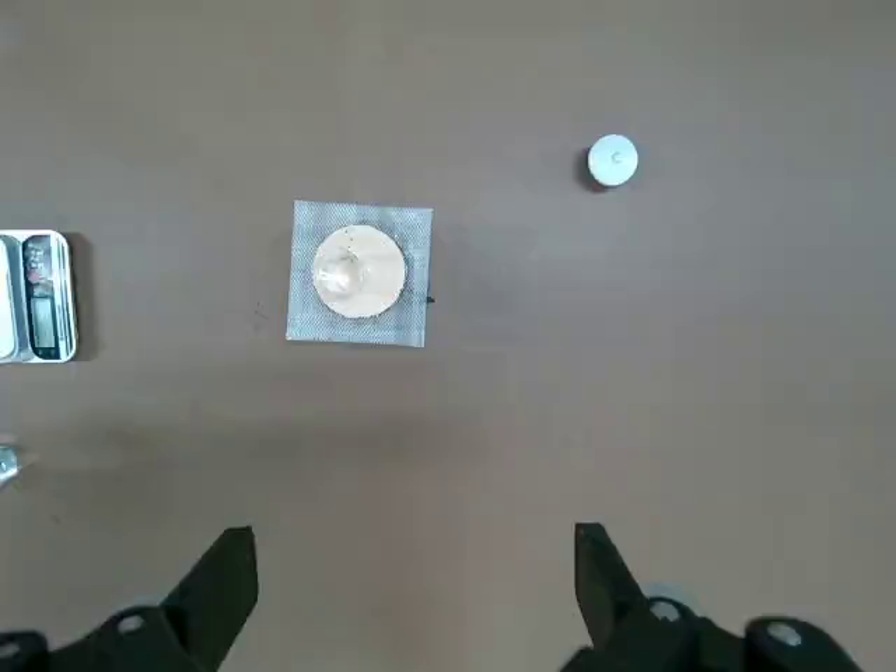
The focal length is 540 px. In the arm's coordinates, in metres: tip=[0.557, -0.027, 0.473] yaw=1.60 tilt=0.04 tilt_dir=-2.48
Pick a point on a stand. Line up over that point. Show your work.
Stand: at (357, 273)
Where the gripper would land: (454, 352)
Offset right in the picture ≈ -0.085 m
Offset up in the picture ≈ 0.086 m
Picture right, in the arm's axes = (cos(yaw), sin(yaw)) = (cos(1.60), sin(1.60)) = (-0.029, 1.000)
Picture up, in the arm's axes = (-sin(yaw), cos(yaw)) = (-1.000, -0.029)
Move = offset right × picture right + offset up × picture up = -0.085 × (-0.029, 1.000) + 0.086 × (-1.000, -0.029) = (-0.084, -0.087) m
New position = tip + move = (0.557, -0.027) + (-0.084, -0.087) = (0.473, -0.114) m
Distance to move = √((-0.084)² + (-0.087)²) = 0.121 m
Lined up before moving (within 0.02 m)? 0.121 ≥ 0.02, so no
